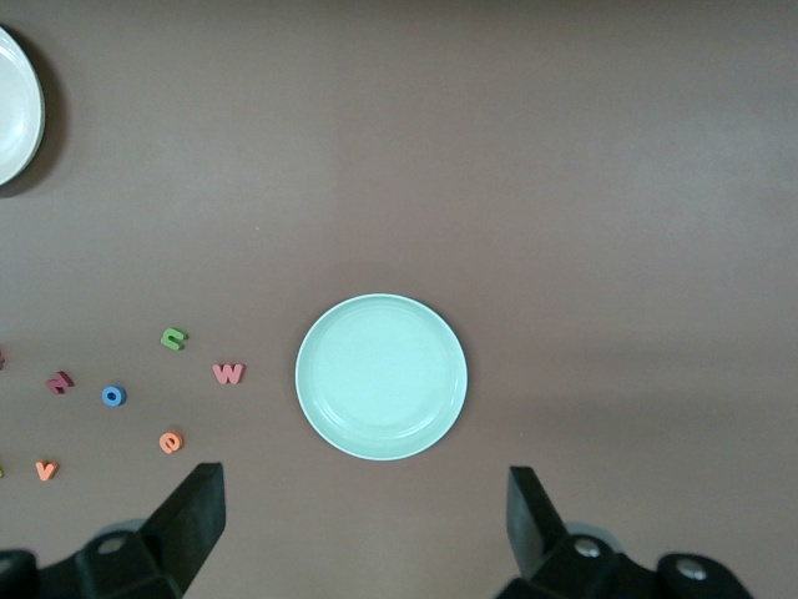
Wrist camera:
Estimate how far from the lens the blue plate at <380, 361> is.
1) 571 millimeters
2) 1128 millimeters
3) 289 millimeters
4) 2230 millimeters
1
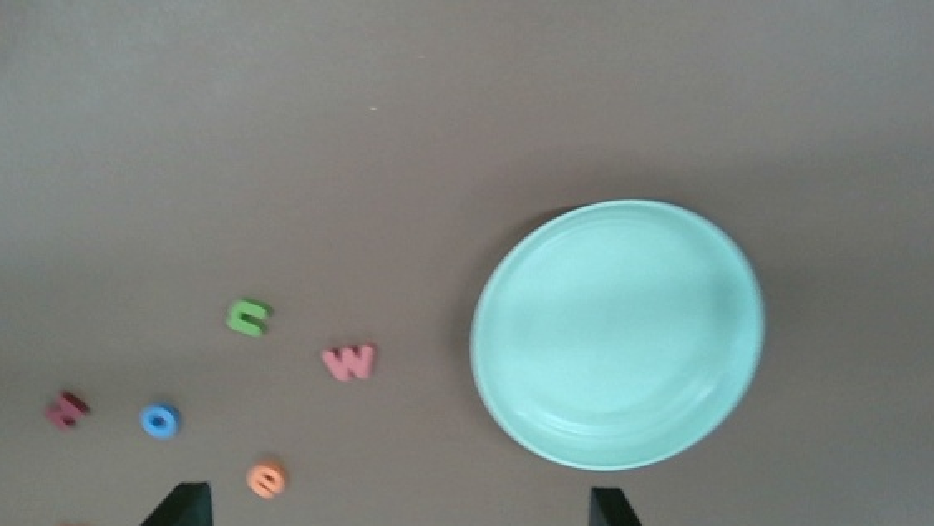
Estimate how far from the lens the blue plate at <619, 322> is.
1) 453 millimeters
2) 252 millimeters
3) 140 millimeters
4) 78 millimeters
1
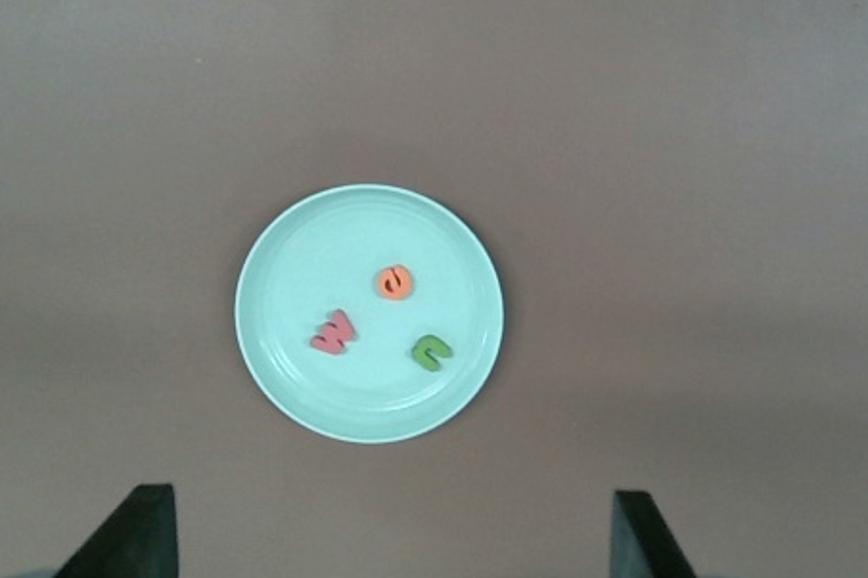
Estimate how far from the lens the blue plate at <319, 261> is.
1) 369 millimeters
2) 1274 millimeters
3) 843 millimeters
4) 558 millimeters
4
